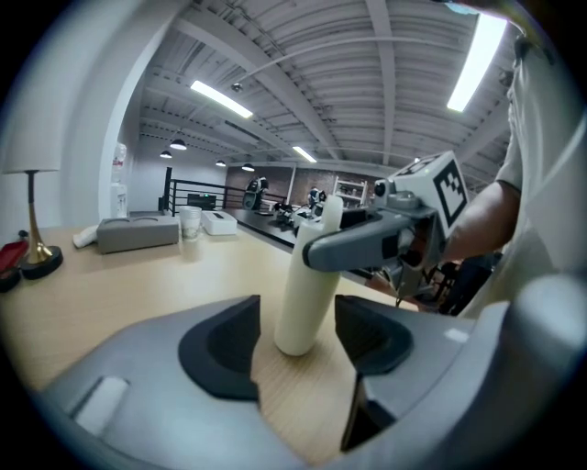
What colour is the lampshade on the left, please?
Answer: White.
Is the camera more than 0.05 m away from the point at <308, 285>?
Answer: Yes.
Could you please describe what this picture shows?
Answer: A wide-angle view of a gripper around a pale, bottle-like object on a wooden table, with a second gripper reaching in and a large industrial-style room behind.
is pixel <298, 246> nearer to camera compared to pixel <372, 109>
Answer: Yes.
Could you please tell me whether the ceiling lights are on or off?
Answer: They are on.
